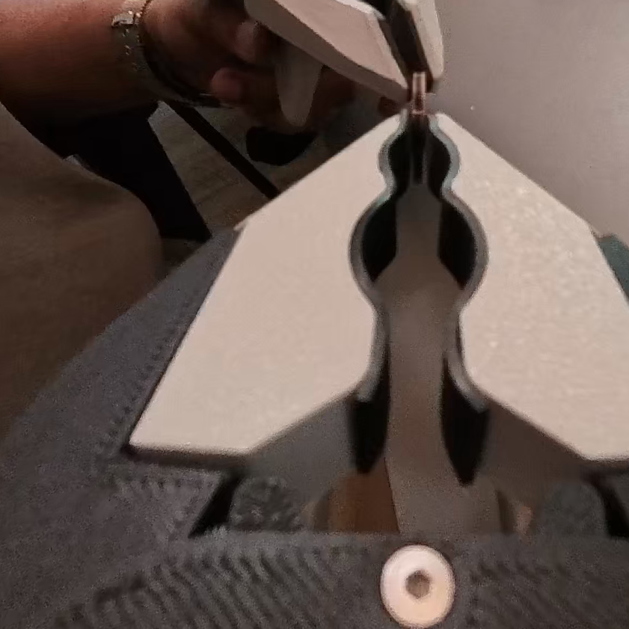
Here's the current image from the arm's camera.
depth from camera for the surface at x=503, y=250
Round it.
around 9 cm
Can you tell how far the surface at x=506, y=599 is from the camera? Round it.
around 5 cm
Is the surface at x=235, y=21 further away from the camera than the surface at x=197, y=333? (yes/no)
yes
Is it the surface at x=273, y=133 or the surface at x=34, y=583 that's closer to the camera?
the surface at x=34, y=583
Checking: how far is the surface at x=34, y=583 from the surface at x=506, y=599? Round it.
around 4 cm
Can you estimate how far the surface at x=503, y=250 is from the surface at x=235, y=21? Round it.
around 19 cm
